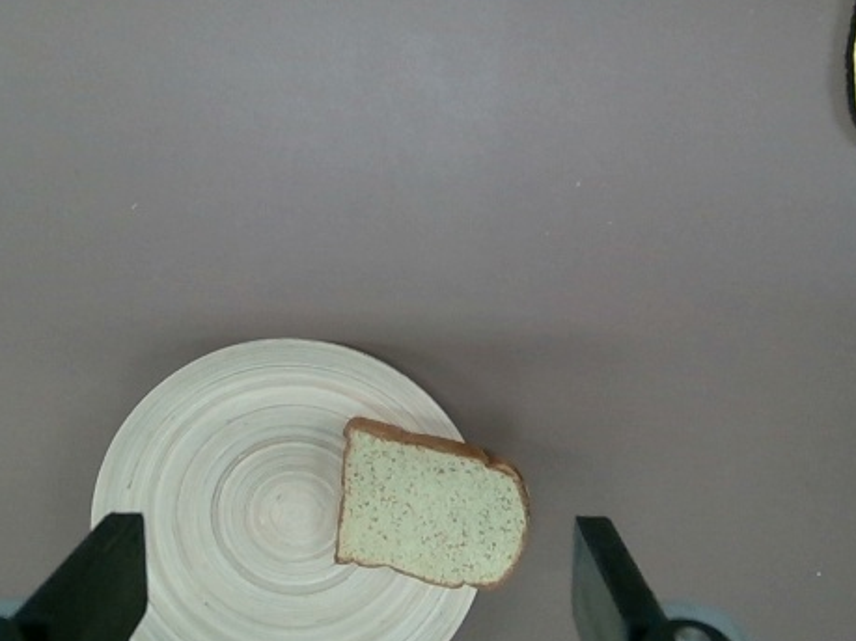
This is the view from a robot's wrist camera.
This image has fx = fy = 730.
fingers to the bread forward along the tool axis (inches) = 12.5
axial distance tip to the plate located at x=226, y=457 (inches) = 14.5
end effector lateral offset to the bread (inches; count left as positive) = -1.1
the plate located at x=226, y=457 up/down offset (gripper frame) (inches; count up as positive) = -4.8
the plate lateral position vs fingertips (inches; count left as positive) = 5.0
